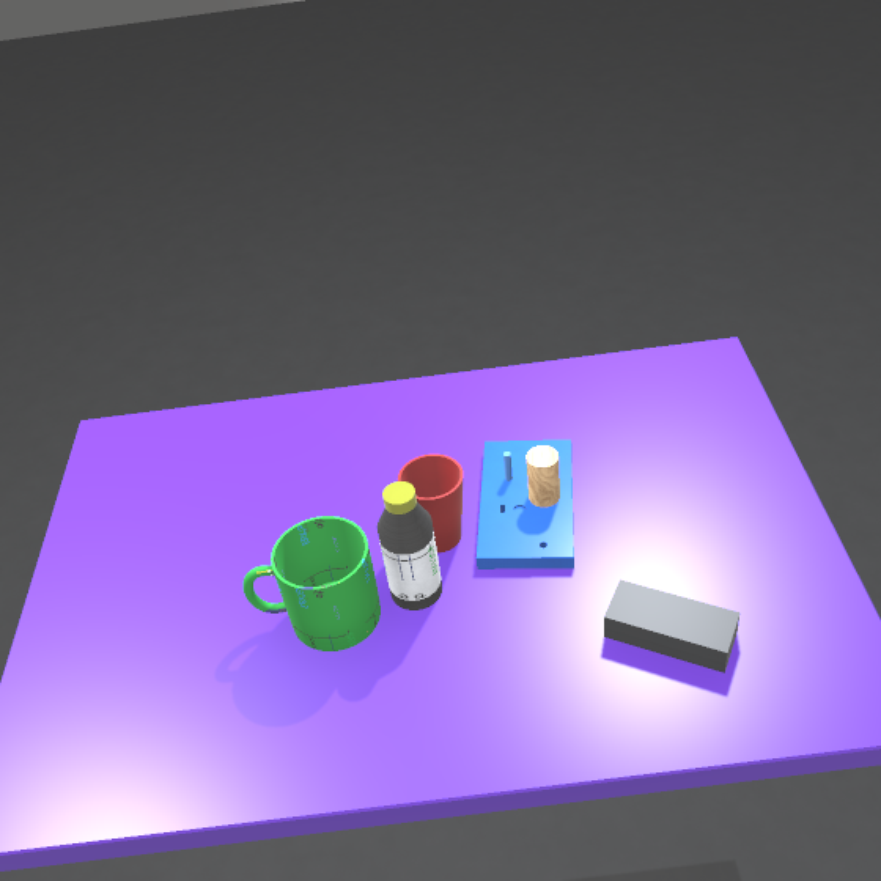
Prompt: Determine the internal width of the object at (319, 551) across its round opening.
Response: approximately 0.085 m

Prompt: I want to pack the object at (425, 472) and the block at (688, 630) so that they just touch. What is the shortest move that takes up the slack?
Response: approximately 0.174 m

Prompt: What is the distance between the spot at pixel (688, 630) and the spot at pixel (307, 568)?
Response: approximately 0.369 m

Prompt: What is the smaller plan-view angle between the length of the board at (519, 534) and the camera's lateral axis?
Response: approximately 85 deg

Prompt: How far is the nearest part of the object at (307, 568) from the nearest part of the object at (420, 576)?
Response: approximately 0.011 m

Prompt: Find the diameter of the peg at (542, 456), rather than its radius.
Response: approximately 0.033 m

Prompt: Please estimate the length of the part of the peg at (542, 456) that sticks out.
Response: approximately 0.057 m

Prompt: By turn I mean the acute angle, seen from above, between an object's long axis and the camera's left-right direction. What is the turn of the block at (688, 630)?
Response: approximately 25 deg

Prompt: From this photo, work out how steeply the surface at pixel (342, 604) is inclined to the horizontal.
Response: approximately 89 deg

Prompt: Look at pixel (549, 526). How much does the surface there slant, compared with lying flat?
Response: approximately 0 deg

